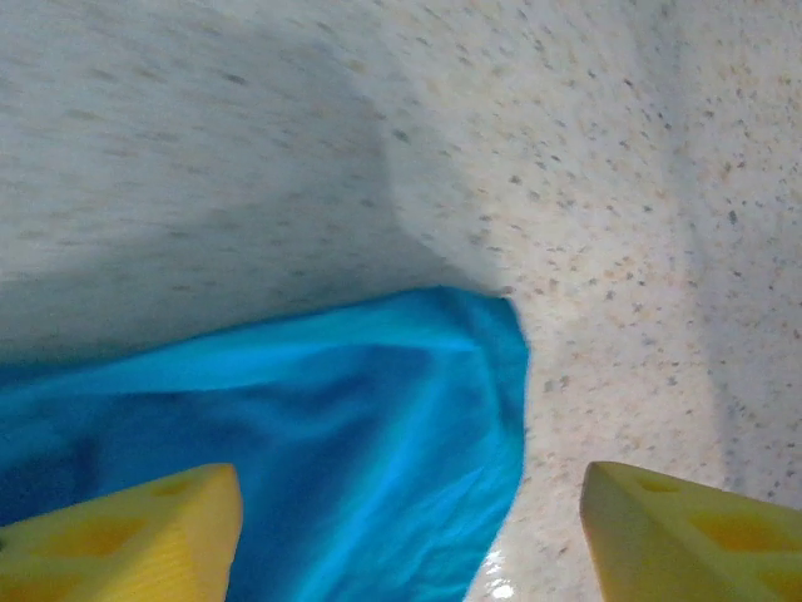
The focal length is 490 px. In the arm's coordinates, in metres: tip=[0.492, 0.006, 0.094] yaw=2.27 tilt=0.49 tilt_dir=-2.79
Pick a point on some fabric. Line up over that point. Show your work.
Fabric: at (366, 420)
Going straight down, the gripper lands at: (372, 415)
Gap right in the image ≈ -0.002 m
Gap up in the image ≈ -0.001 m
Image right, in the arm's axes = (cos(yaw), sin(yaw)) = (cos(2.27), sin(2.27)) = (-0.644, 0.765)
Image up, in the arm's axes = (-sin(yaw), cos(yaw)) = (-0.765, -0.644)
Move = gap right · image right + gap up · image up = -0.002 · (-0.644, 0.765) + (-0.001) · (-0.765, -0.644) = (0.002, -0.001) m
Target = tip + move = (0.492, 0.006) + (0.002, -0.001) = (0.494, 0.005) m
Distance to move = √(0.002² + (-0.001)²) = 0.002 m
Lined up to begin with (within 0.02 m)? 0.002 < 0.02, so yes
